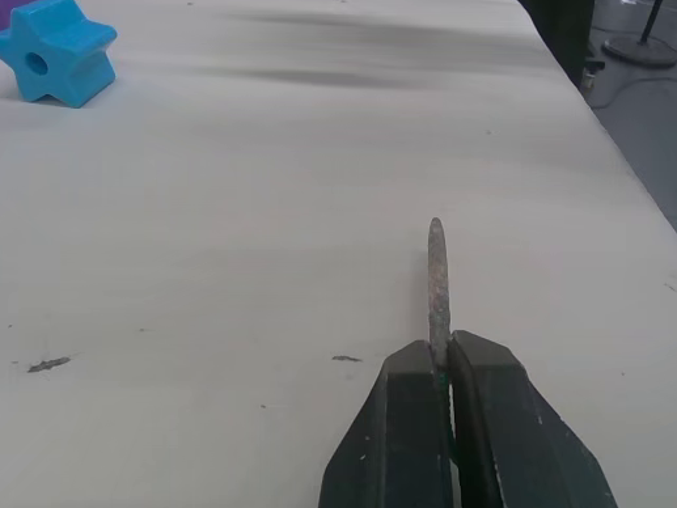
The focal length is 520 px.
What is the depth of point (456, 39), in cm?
28.8
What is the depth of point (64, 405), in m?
0.101
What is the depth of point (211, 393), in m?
0.106
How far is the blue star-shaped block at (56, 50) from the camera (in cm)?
19.2
